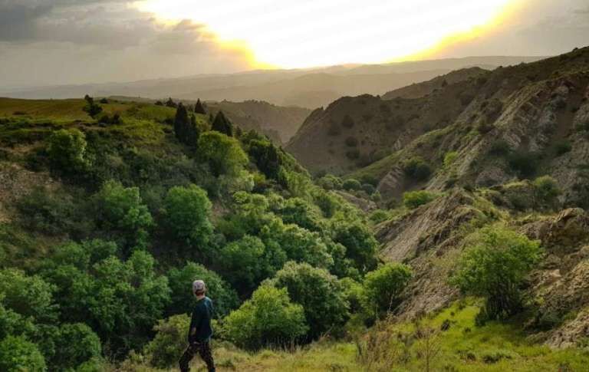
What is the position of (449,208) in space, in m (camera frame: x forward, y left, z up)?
(53.09, -16.73, -2.41)

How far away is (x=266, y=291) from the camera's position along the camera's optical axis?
3475cm

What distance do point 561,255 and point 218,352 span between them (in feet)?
73.3

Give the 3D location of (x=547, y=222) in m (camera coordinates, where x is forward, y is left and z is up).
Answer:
(34.38, -17.71, -2.53)

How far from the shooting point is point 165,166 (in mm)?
59250

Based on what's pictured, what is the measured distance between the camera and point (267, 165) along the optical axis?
7738 cm

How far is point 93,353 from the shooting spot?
3391 cm

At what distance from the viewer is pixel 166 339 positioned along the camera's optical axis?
109 ft

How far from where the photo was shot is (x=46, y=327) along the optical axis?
33500mm

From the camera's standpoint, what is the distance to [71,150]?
1988 inches

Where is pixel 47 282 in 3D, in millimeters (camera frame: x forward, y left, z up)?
(36406, 18302, -7173)

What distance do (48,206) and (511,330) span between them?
39386mm

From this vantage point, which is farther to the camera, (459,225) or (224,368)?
(459,225)

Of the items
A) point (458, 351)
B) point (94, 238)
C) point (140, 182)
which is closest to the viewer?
point (458, 351)

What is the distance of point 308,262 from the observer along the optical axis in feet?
169

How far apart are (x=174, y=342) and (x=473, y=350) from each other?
63.9 feet

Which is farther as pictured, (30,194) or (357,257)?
(357,257)

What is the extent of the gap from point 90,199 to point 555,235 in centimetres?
4096

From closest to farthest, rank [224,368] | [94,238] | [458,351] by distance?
[224,368], [458,351], [94,238]

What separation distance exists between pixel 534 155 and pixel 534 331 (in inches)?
2241

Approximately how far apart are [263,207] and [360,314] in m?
20.7

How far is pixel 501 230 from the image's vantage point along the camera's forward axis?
29.8 meters

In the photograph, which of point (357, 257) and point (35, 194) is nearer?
point (35, 194)
